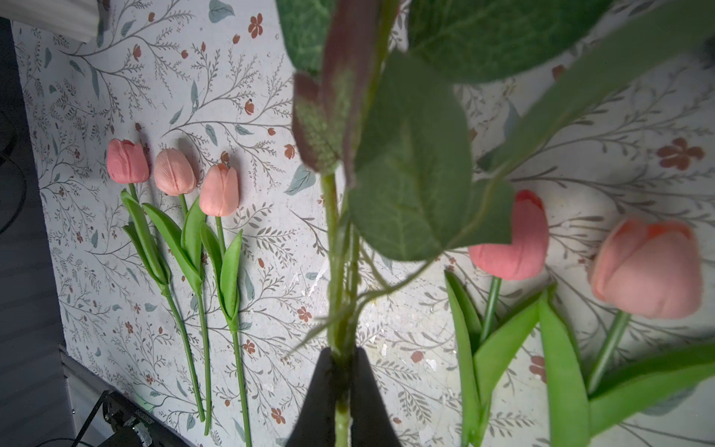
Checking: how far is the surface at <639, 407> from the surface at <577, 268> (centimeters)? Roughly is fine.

7

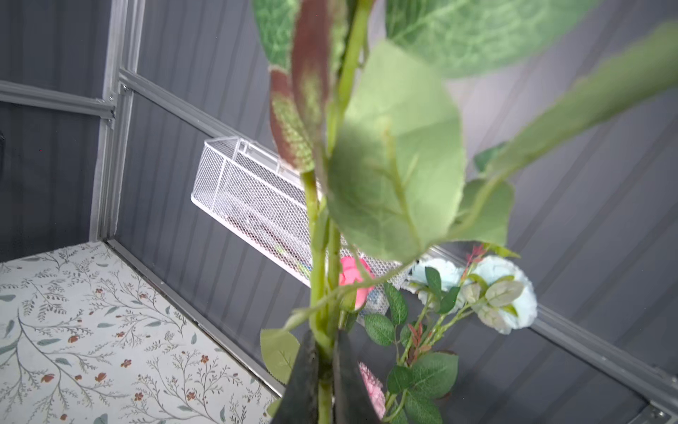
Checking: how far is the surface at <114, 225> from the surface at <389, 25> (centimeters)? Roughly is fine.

97

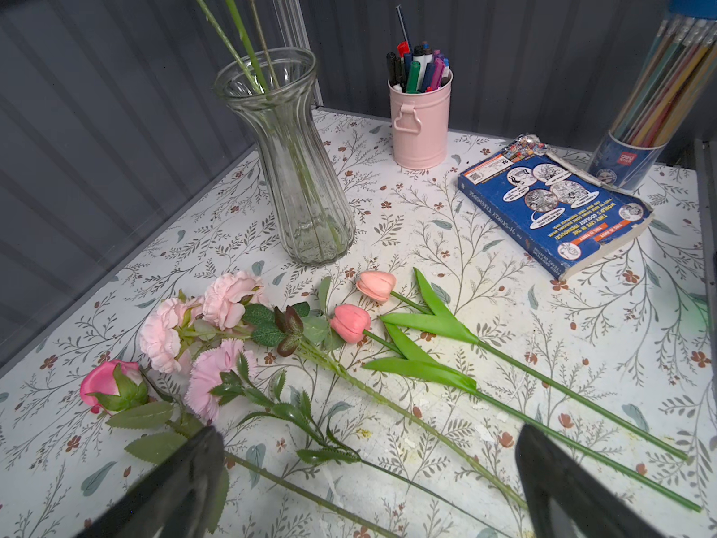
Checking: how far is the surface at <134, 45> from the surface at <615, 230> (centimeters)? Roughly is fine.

67

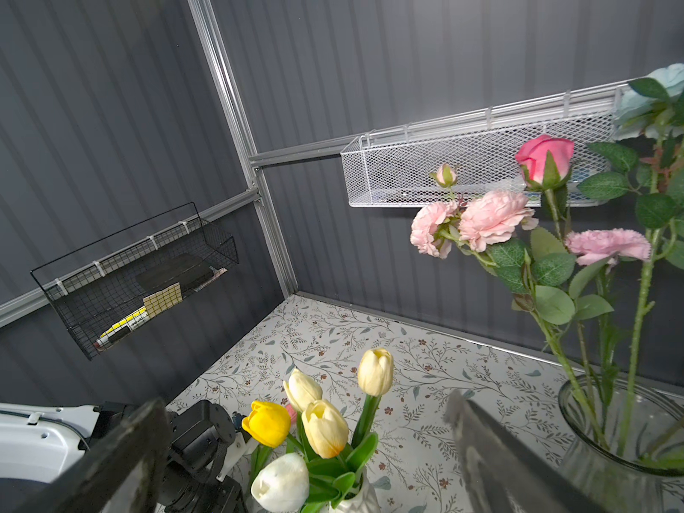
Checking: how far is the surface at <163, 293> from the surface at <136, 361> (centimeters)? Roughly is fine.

25

